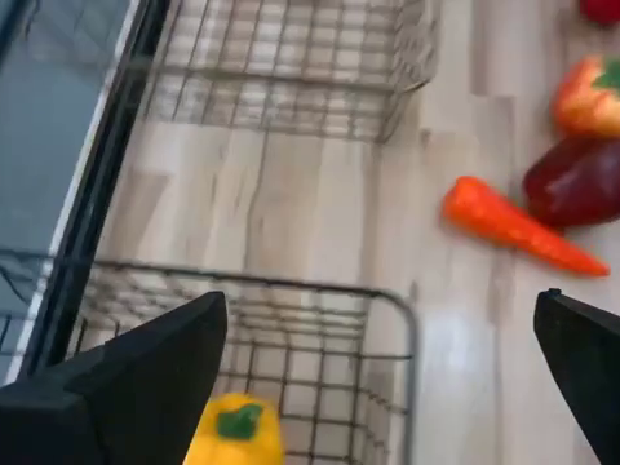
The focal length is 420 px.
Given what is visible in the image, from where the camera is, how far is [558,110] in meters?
0.346

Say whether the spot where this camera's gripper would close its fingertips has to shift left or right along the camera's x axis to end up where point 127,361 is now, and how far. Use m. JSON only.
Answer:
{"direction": "left", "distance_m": 0.049}

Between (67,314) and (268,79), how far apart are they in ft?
0.877

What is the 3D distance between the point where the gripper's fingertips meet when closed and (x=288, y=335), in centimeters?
24.5

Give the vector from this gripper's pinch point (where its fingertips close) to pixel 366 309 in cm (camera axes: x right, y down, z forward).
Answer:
(2.7, 4.3, 23.4)

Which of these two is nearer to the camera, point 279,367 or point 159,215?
point 279,367

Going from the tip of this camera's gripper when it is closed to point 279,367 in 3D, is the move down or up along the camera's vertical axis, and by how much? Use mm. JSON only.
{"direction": "down", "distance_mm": 87}

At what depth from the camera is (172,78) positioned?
0.427 metres

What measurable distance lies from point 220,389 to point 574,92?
37.7 cm

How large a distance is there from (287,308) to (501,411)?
186 millimetres

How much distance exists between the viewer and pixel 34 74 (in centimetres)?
146.5

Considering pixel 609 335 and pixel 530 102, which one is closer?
pixel 609 335

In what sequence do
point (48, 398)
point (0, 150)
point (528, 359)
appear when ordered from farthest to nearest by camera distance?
point (0, 150) → point (528, 359) → point (48, 398)

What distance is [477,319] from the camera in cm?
33.1

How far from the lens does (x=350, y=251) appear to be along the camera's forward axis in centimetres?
35.8

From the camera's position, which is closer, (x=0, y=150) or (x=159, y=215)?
(x=159, y=215)

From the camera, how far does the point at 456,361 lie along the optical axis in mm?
323

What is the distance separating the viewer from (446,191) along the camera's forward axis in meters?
0.366

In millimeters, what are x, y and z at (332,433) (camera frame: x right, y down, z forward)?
(18, 153, 316)

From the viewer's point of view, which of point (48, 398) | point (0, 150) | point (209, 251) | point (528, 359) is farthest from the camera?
point (0, 150)

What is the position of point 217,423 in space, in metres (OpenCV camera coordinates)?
(-0.057, 0.120, 0.266)

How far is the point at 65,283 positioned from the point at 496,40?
18.05 inches

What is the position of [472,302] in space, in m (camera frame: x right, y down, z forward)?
(0.134, 0.058, 0.335)

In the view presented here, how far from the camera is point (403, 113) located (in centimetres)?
39.3

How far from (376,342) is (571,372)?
0.831ft

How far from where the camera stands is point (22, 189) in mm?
1337

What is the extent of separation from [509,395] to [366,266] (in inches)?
5.96
